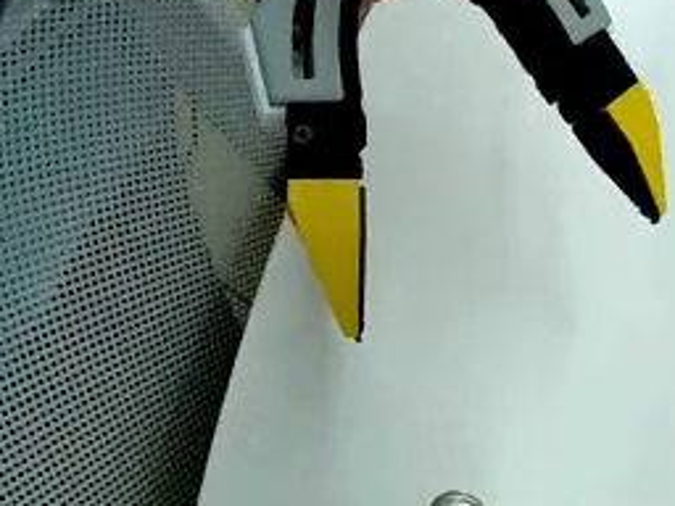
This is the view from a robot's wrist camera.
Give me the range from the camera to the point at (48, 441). Roughly 20.4 cm.
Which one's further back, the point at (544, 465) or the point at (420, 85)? It would be the point at (420, 85).
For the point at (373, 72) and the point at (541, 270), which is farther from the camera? The point at (373, 72) sits farther back.
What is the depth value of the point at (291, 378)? 22.7 cm.
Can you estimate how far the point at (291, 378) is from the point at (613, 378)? Roughly 13.4 cm.
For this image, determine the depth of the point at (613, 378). Roughly 20.7 cm from the viewpoint.
